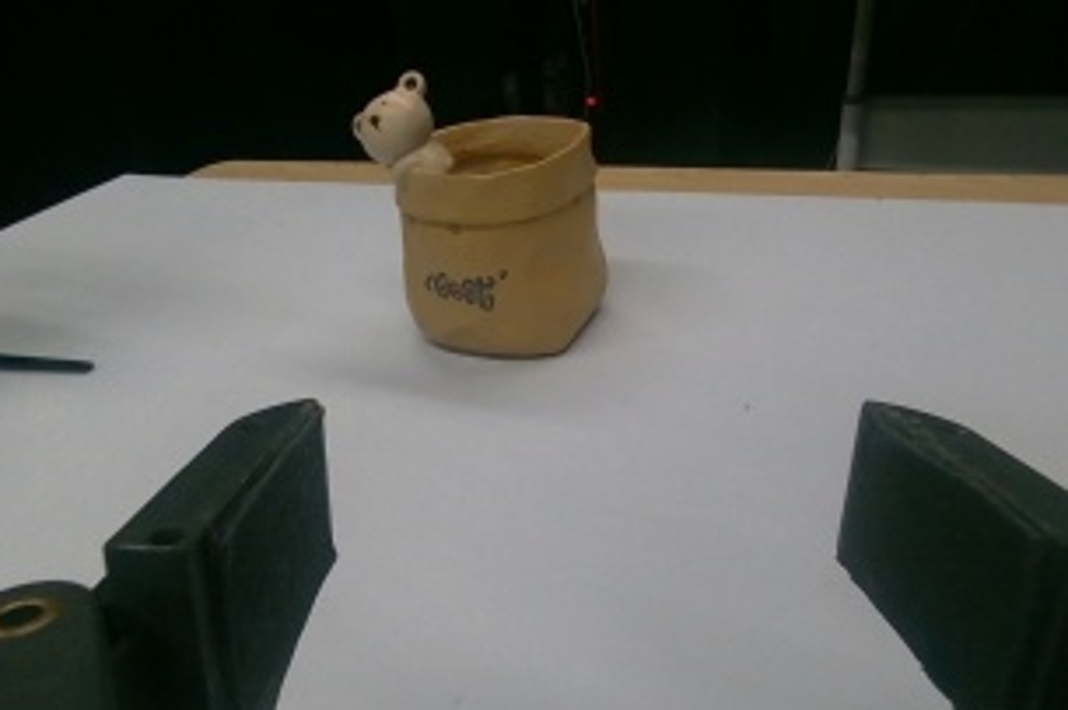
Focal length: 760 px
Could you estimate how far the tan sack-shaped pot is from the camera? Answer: ~27.7 centimeters.
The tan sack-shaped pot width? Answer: ~7.4 centimeters.
